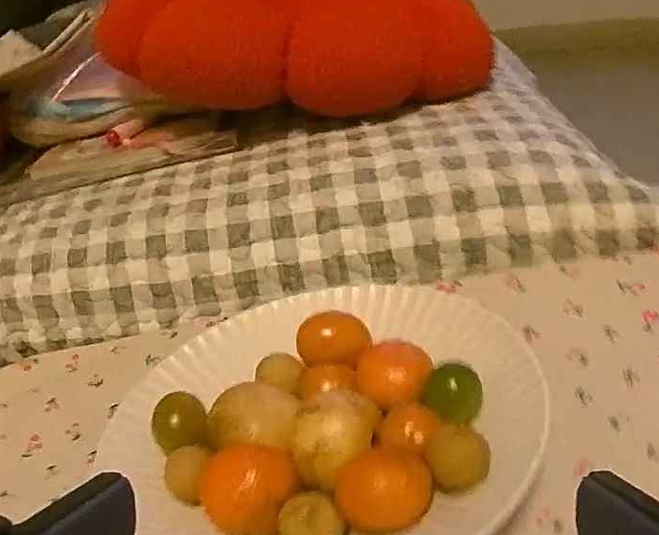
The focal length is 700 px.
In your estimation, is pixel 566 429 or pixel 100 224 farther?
pixel 100 224

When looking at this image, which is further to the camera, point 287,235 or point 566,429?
point 287,235

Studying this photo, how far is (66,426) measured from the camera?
40.6cm

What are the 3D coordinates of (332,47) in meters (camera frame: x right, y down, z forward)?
(0.002, -0.167, 0.519)

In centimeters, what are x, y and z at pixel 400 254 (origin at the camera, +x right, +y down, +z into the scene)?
(4.5, -0.9, 45.0)

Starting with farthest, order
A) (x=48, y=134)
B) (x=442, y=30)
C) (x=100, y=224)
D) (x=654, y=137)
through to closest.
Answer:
1. (x=654, y=137)
2. (x=48, y=134)
3. (x=442, y=30)
4. (x=100, y=224)

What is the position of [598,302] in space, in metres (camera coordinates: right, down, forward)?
(0.161, 0.020, 0.399)

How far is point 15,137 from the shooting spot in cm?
72.5

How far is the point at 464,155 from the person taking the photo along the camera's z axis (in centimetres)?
47.3

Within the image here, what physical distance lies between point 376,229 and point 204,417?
0.605 feet

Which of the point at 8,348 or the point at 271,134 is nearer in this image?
the point at 8,348

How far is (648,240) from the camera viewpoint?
437 millimetres

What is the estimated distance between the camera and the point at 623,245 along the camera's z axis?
0.437 metres

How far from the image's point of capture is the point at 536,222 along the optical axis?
44.0cm

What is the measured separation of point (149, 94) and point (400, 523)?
1.720ft

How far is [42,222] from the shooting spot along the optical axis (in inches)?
20.49

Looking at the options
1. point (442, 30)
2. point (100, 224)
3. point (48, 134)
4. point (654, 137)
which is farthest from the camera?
point (654, 137)

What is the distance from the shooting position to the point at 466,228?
44.6cm

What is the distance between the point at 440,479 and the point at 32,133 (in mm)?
592

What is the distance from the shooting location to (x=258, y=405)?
311 millimetres

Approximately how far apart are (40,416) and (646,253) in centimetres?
40.5

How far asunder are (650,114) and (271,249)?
149.4 centimetres

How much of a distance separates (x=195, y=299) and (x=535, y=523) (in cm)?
27.1
